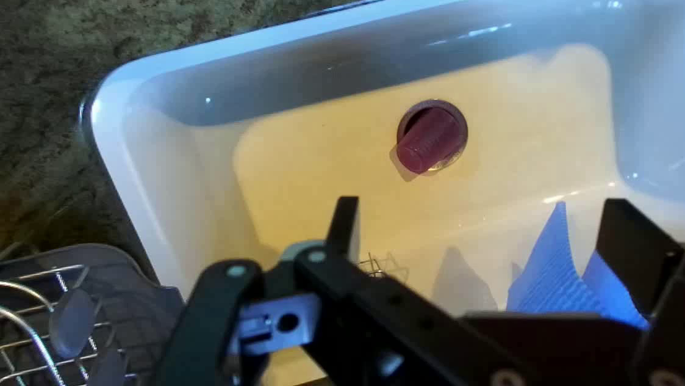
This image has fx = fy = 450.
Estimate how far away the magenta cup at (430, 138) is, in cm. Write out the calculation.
True span ≈ 10.5 cm
Edge pixels: (404, 165), (453, 116)
Apparent span = √((453 − 404)² + (165 − 116)²) = 69 px
Distance from the camera = focal length × true span / apparent span = 450 × 10.5 / 69 = 68.5 cm
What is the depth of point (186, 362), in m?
0.081
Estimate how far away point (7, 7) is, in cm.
36.5
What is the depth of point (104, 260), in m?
0.411
